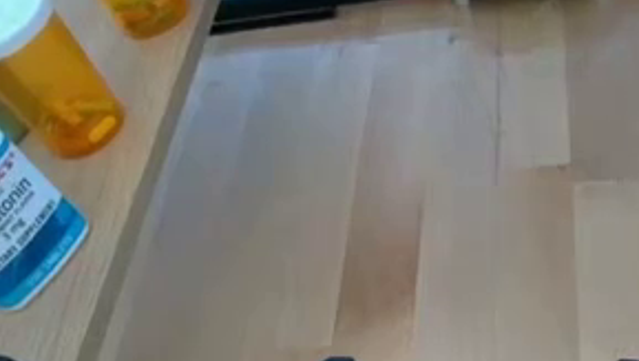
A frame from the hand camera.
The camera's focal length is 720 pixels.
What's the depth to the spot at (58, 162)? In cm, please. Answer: 34.4
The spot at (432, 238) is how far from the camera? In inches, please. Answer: 17.0
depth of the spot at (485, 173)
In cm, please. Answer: 45.0
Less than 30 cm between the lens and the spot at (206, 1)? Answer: No.
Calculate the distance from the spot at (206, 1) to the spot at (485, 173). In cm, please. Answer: 19.2
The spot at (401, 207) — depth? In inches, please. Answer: 17.9
